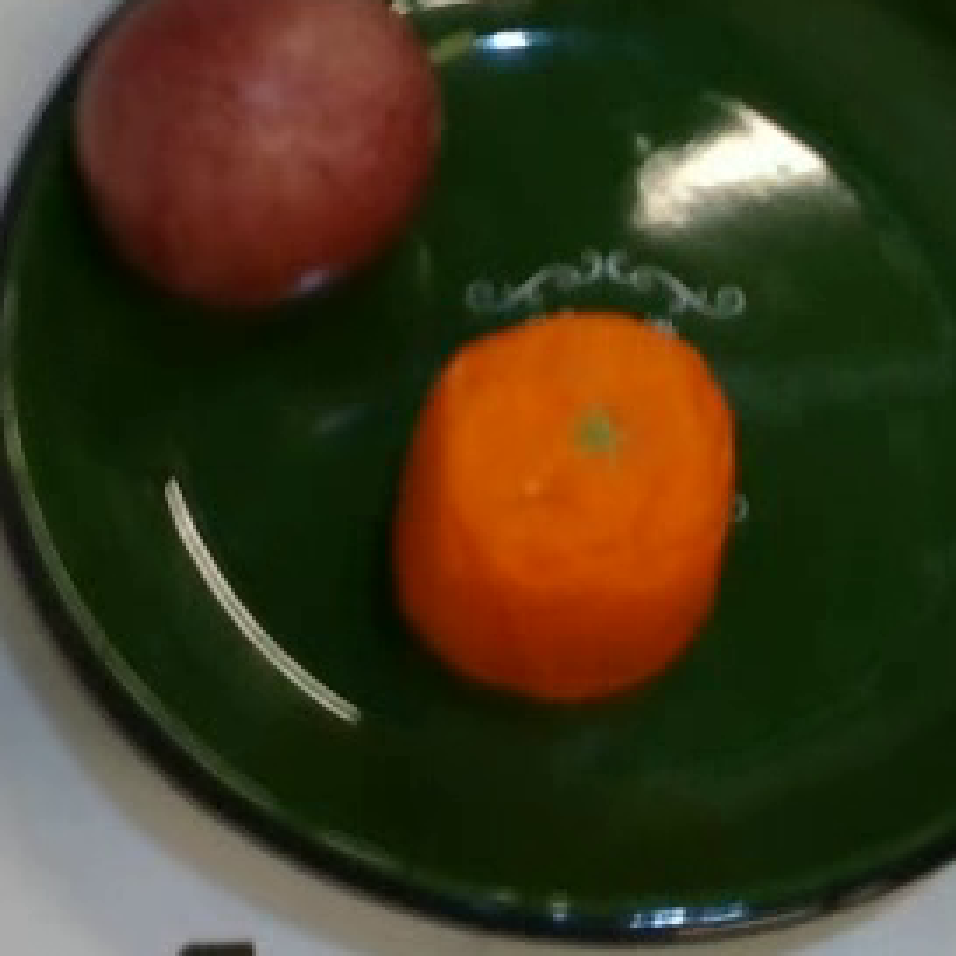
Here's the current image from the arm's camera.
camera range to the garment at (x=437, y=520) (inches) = not in this picture
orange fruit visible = true
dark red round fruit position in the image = (x=253, y=134)
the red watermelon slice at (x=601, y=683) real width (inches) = not in frame
